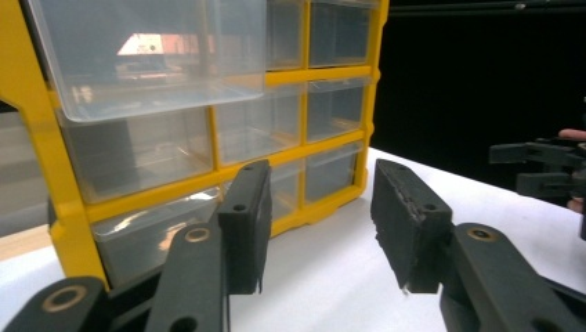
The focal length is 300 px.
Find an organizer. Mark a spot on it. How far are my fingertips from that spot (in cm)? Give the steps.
Where the fingertips would meet: pixel (320, 183), depth ≈ 11.2 cm
Organizer: pixel (184, 89), depth ≈ 17.2 cm
Ahead = object depth - fingertip depth = 17.2 - 11.2 = 6.0 cm
Right of the fingertips ≈ -7.2 cm
Down from the fingertips ≈ -5.1 cm
Straight-line distance = √(ahead² + right² + down²) = √(6.0² + (-7.2)² + (-5.1)²) = 10.7 cm
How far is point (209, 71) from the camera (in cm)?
17.8
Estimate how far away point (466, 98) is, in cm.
114.6
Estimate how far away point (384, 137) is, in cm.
145.8
